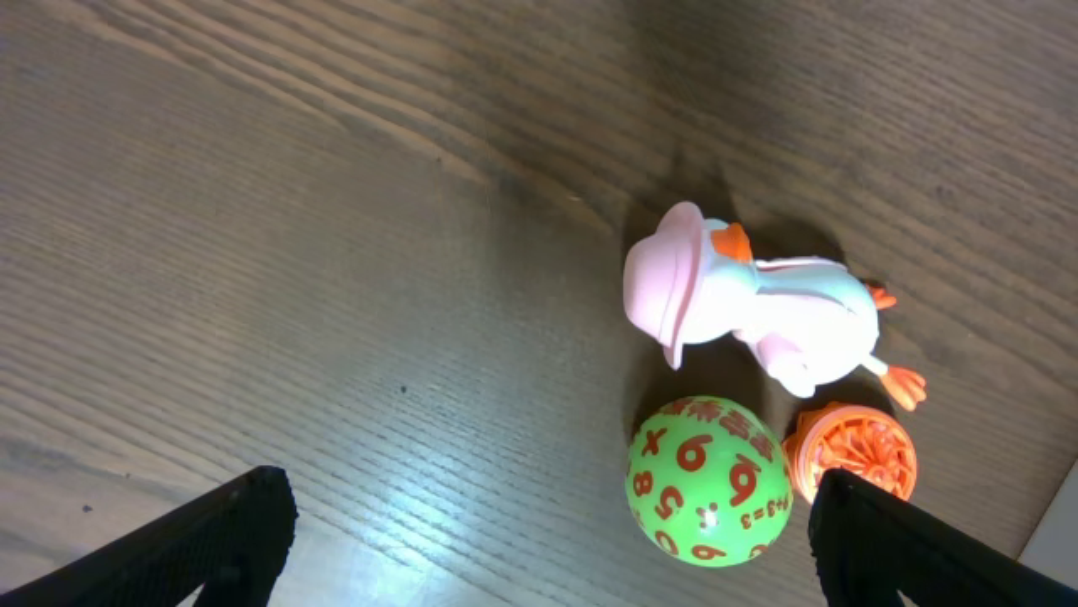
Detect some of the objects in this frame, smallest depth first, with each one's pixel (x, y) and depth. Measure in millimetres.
- green ball with numbers: [706, 481]; 197 mm
- white duck toy: [807, 322]; 217 mm
- orange plastic toy: [866, 442]; 238 mm

